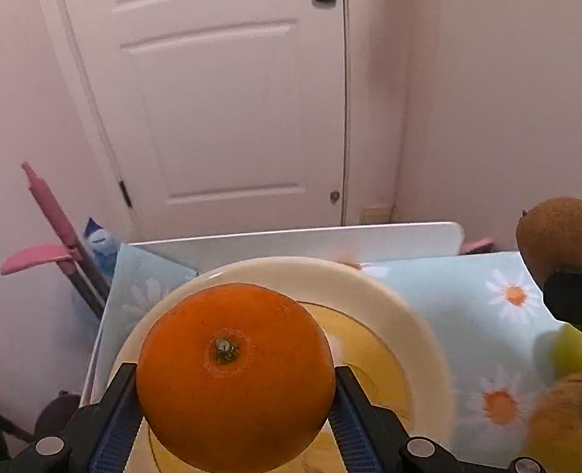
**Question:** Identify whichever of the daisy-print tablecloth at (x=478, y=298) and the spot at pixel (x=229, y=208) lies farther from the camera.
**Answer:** the spot at pixel (x=229, y=208)

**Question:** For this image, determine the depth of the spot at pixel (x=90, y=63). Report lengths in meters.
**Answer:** 0.926 m

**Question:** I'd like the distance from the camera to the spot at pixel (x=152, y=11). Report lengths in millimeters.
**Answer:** 863 mm

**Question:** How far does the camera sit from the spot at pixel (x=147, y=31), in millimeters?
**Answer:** 899 mm

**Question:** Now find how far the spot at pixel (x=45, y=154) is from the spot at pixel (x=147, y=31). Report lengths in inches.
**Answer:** 17.1 in

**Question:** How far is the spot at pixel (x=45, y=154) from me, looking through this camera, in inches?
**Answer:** 33.1 in

